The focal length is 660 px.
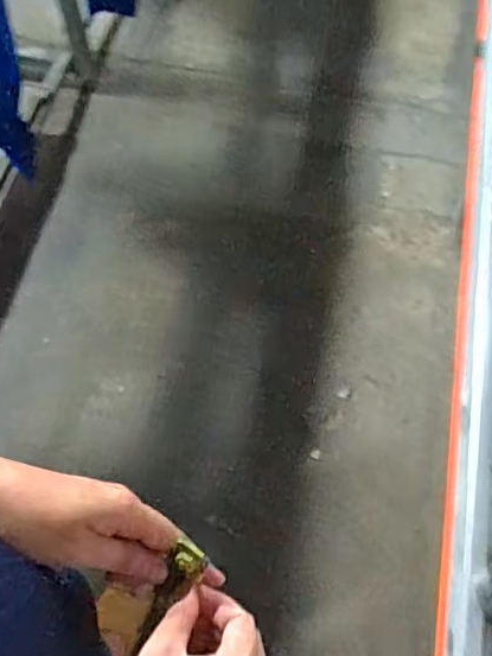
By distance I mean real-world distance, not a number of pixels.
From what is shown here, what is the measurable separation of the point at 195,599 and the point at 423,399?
1147mm

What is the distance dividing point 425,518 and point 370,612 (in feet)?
0.741

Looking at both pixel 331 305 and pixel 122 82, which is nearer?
pixel 331 305

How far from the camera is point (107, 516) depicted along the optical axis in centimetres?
42.9

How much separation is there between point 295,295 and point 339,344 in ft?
0.676

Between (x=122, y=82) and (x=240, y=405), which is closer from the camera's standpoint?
(x=240, y=405)

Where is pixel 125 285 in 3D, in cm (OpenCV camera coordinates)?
(-31.1, -11.0, 178.5)

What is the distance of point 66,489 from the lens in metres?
0.437

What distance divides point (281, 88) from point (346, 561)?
4.582 feet

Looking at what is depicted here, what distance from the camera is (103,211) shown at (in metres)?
1.856

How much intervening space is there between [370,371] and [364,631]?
0.578 meters

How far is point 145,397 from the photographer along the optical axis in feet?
5.235

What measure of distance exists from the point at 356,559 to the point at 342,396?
370 mm

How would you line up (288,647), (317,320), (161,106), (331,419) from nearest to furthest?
(288,647), (331,419), (317,320), (161,106)

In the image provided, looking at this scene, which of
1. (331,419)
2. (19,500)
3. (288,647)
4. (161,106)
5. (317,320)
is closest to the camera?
(19,500)

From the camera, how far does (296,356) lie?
1.646 metres

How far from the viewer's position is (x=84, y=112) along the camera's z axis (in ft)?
6.577

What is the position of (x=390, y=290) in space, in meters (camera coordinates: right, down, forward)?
(0.374, -0.097, 1.683)

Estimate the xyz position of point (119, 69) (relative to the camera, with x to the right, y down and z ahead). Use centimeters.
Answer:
(-37.5, -77.6, 207.6)

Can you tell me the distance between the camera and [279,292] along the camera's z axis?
177.5cm

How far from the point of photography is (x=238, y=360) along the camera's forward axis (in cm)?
165.2

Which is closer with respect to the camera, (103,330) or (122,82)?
(103,330)

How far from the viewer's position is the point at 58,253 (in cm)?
184.0
